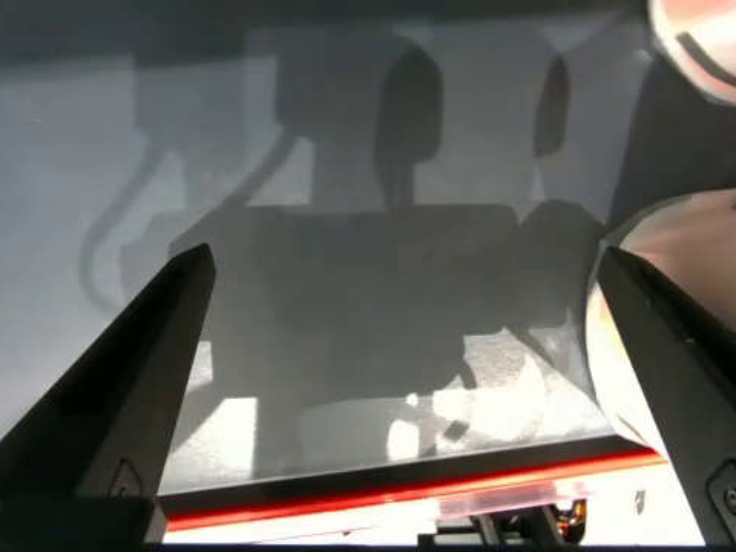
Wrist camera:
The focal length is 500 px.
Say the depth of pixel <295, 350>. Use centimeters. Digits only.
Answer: 15.0
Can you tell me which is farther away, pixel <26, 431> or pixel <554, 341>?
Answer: pixel <554, 341>
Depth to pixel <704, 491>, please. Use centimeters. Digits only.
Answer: 8.8
